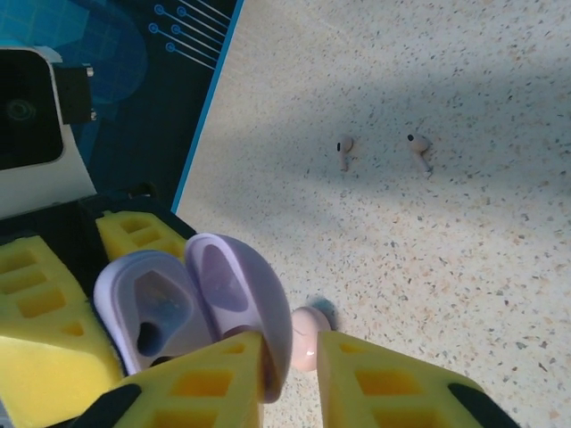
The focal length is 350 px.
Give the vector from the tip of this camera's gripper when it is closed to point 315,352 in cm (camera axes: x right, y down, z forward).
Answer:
(2.0, 6.7, 17.0)

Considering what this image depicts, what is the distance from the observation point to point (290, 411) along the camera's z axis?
28.9 cm

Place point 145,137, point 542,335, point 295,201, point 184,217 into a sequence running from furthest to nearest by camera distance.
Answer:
point 145,137 > point 184,217 > point 295,201 > point 542,335

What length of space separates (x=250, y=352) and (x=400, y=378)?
0.032 meters

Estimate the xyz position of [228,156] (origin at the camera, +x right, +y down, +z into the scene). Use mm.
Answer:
(-89, -94, 536)

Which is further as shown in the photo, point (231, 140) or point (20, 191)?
point (231, 140)

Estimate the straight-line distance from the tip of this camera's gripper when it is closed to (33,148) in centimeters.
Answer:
12.0

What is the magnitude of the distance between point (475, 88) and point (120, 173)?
2.150ft

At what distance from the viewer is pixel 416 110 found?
26.0 cm

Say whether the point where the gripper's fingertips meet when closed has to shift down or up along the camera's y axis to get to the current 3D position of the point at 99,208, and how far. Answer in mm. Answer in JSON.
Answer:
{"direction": "up", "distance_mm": 38}

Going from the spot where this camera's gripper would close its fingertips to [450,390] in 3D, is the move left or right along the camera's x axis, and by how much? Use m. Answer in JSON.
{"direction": "right", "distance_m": 0.027}

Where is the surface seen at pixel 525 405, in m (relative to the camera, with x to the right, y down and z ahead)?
(0.112, 0.089, 0.163)

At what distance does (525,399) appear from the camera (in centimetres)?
16.4

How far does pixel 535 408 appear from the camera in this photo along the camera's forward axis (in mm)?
159

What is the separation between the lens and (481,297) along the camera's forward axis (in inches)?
7.50

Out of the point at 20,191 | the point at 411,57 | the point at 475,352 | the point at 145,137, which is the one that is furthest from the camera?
the point at 145,137

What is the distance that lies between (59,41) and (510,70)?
0.699 meters

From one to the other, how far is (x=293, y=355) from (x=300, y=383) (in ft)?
0.104

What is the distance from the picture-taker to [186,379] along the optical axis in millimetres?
70

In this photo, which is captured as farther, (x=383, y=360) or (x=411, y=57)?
(x=411, y=57)

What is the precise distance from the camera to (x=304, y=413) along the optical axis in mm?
276

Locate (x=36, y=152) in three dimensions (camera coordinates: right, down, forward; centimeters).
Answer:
(-9.5, -2.5, 13.1)

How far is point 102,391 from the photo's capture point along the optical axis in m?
0.086

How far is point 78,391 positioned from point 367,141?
264mm

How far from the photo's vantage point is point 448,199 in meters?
0.221

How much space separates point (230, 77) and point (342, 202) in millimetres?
427

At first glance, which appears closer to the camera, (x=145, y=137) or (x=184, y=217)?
(x=184, y=217)
